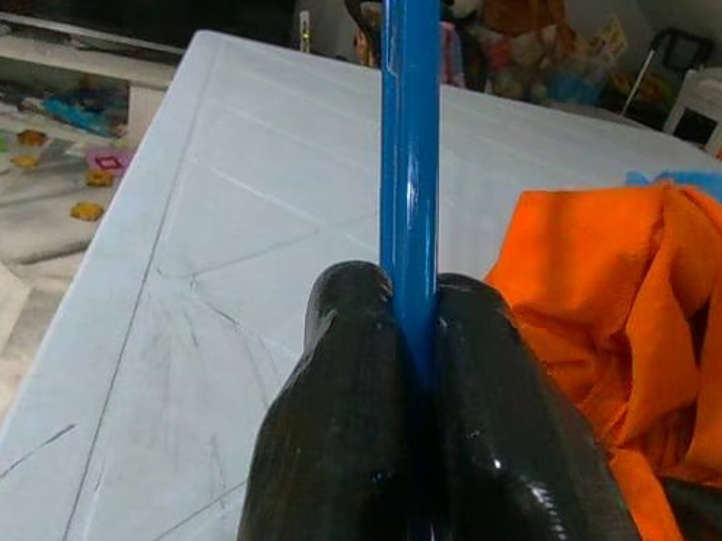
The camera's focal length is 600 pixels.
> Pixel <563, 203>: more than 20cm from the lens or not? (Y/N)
Y
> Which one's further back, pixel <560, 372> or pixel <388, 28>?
Pixel <560, 372> is further.
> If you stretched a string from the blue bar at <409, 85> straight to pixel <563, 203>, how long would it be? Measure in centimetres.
Just about 16.8cm.
